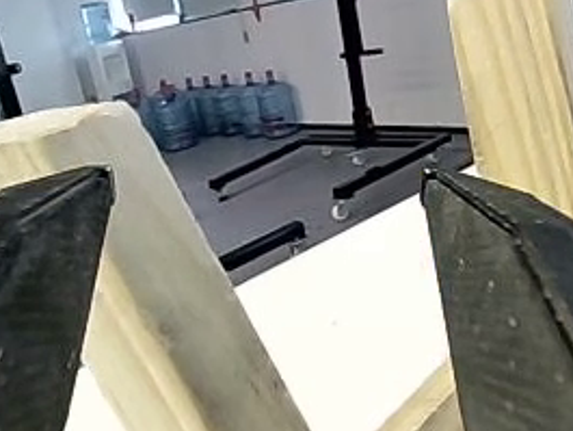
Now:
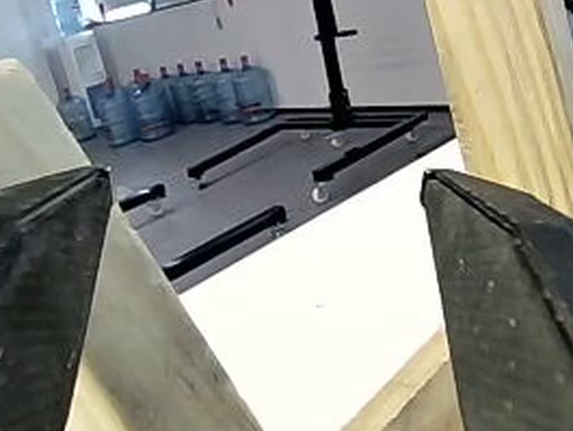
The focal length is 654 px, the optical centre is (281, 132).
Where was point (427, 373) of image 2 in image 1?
[446, 389]
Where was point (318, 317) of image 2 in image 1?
[336, 332]
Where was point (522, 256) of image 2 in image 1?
on the gripper
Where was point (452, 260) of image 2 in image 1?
on the gripper
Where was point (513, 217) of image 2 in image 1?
on the gripper
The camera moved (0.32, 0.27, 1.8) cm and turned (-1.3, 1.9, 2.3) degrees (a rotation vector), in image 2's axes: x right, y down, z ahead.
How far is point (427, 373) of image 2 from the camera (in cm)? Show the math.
Same point in image 1: (446, 389)
Lens distortion: small
Without the rotation = (446, 389) rotated by (1.3, -1.9, -2.3) degrees = (432, 364)
Disparity in y = 364 - 373 = -9 px, too small to triangulate
Depth ≈ 15.8 cm
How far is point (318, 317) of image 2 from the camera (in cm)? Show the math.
Same point in image 1: (336, 332)
Lens distortion: small
Without the rotation = (336, 332) rotated by (1.3, -1.9, -2.3) degrees = (322, 314)
Disparity in x = 322 - 318 = 4 px, too small to triangulate
Depth ≈ 45.1 cm
